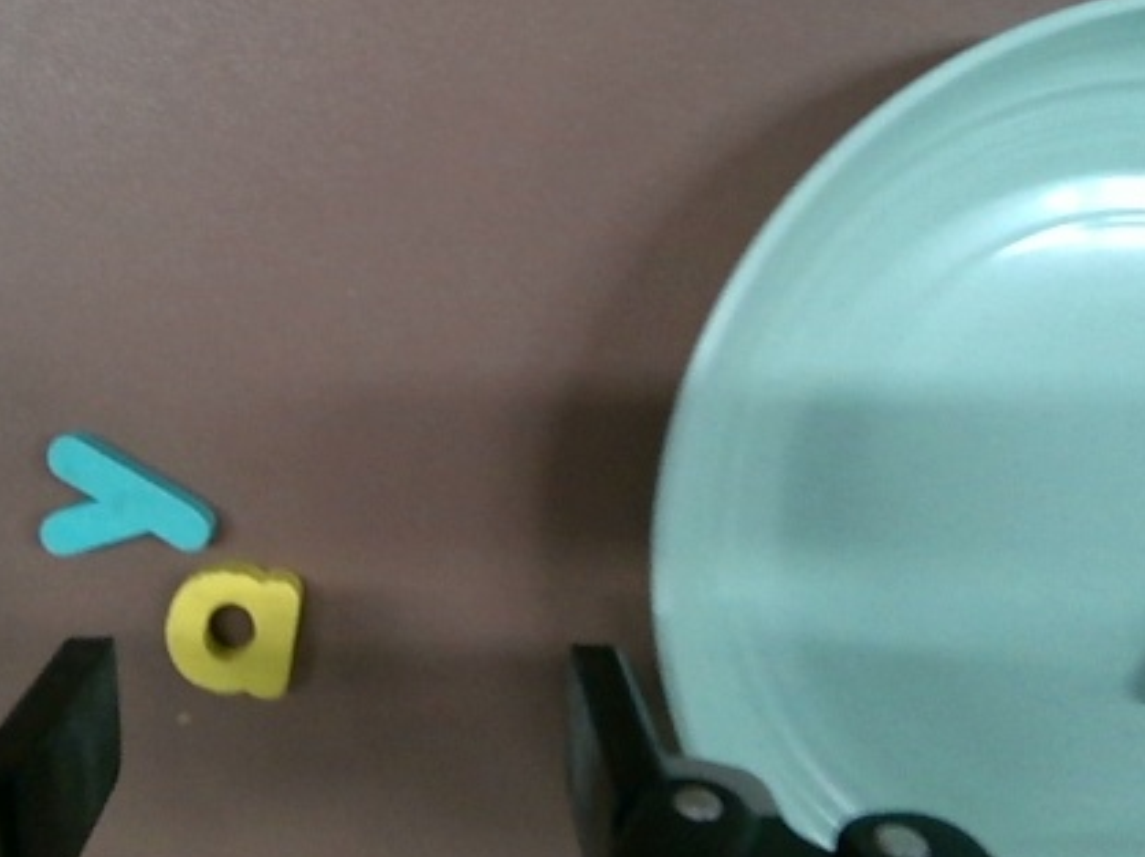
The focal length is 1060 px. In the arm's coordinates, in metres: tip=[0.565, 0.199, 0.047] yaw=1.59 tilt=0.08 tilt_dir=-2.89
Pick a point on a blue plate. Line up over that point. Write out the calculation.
Blue plate: pixel (973, 466)
Spot straight below the gripper: (366, 594)
Gap right in the picture: about 0.118 m
Gap up in the picture: about 0.025 m
Picture right, in the arm's axes = (cos(yaw), sin(yaw)) = (cos(1.59), sin(1.59)) = (-0.019, 1.000)
Picture up, in the arm's axes = (-sin(yaw), cos(yaw)) = (-1.000, -0.019)
Move = gap right * picture right + gap up * picture up = 0.118 * (-0.019, 1.000) + 0.025 * (-1.000, -0.019) = (-0.027, 0.118) m
New position = tip + move = (0.565, 0.199) + (-0.027, 0.118) = (0.538, 0.317) m
Distance to move = sqrt((-0.027)^2 + 0.118^2) = 0.121 m
Lined up before the move (within 0.02 m)? 0.121 >= 0.02, so no
